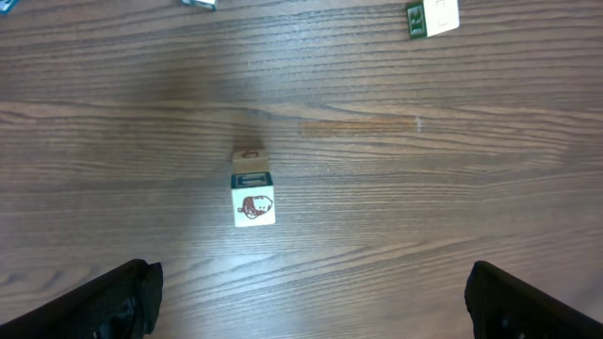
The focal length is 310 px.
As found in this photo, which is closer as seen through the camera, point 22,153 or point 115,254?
point 22,153

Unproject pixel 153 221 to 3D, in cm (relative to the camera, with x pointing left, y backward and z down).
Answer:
(14.7, -29.9, 5.1)

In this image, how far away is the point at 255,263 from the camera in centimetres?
33.8

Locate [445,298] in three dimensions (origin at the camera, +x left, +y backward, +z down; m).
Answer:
(-0.193, -0.413, 0.174)

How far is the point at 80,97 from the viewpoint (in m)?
0.252

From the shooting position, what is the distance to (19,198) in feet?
0.878

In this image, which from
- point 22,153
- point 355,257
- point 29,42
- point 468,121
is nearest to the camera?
point 29,42

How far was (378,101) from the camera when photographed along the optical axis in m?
0.303

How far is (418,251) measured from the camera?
0.377 m

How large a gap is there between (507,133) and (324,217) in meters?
0.229

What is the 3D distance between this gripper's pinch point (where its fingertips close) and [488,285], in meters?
0.053

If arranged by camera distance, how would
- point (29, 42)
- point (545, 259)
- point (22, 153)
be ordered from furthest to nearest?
point (545, 259)
point (22, 153)
point (29, 42)

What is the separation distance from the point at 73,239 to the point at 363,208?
0.292 metres

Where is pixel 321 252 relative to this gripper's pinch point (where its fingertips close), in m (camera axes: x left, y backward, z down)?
(-0.022, -0.255, 0.061)

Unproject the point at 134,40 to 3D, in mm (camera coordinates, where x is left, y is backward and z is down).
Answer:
(137, -246, -106)

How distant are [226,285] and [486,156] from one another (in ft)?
1.082

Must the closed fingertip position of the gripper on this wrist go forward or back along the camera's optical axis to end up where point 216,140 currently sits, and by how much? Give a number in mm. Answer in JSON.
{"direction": "forward", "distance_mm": 190}

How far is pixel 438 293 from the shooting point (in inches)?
16.05

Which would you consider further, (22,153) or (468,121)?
(468,121)

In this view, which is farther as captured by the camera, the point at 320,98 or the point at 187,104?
the point at 320,98

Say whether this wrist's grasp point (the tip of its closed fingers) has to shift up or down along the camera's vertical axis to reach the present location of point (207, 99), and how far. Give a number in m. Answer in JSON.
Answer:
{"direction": "up", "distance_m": 0.097}

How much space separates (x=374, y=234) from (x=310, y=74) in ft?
0.634

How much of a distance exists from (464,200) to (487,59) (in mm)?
158

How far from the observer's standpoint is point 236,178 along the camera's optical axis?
0.747ft

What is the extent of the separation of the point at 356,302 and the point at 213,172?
0.243 meters

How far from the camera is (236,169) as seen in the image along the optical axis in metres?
0.248

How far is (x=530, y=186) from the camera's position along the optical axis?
37.8cm
